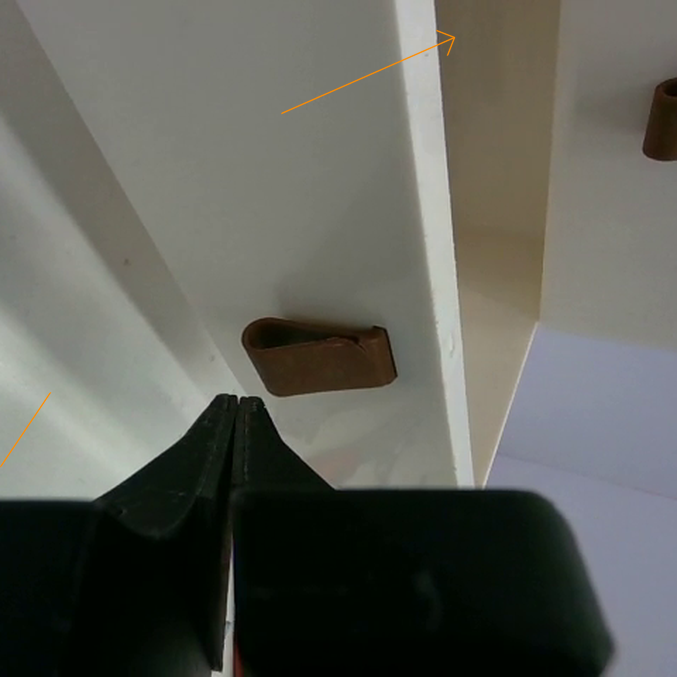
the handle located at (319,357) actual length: 3.5 cm
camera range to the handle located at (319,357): 13.4 cm
